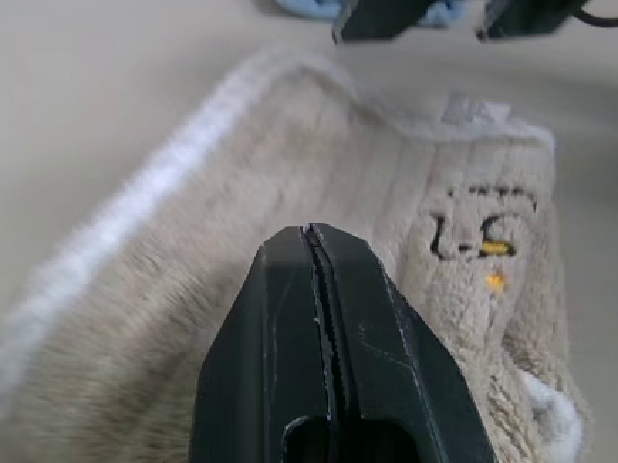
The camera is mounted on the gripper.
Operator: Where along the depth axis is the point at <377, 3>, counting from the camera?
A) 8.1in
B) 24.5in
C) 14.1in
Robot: A) 8.1in
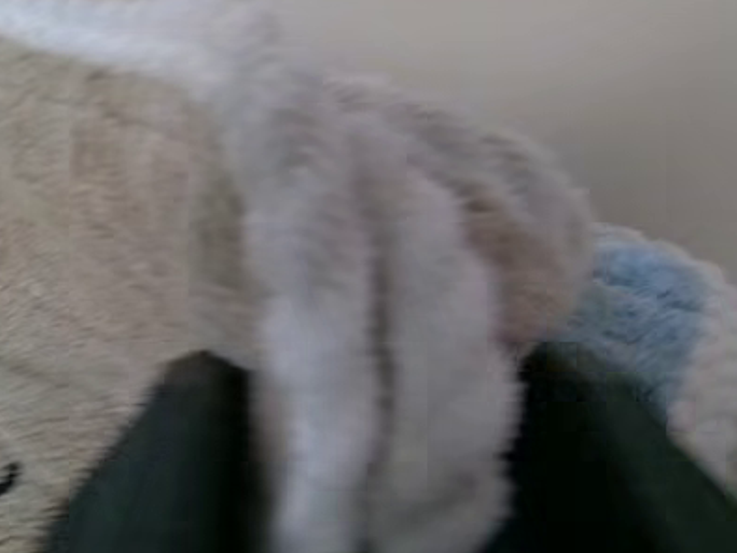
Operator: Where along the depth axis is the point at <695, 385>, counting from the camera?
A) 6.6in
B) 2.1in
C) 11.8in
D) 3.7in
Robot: D) 3.7in
